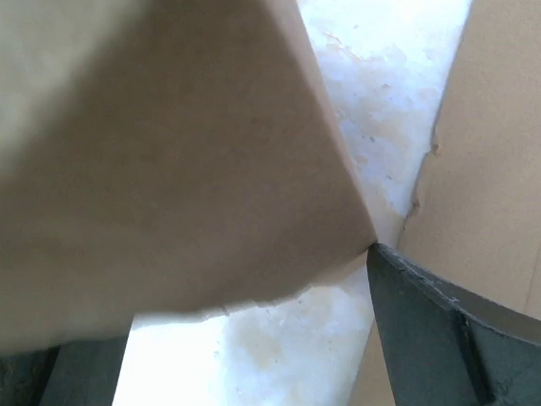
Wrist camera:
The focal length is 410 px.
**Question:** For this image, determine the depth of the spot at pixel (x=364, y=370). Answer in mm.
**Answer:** About 189 mm.

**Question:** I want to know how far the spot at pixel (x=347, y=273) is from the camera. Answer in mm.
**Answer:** About 193 mm.

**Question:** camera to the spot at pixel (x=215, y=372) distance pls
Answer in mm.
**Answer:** About 199 mm.

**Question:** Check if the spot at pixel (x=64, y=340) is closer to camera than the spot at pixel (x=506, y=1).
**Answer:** Yep.

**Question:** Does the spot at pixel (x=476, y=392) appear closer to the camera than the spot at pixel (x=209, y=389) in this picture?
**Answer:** Yep.

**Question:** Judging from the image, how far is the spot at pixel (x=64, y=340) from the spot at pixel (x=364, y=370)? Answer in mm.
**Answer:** About 140 mm.

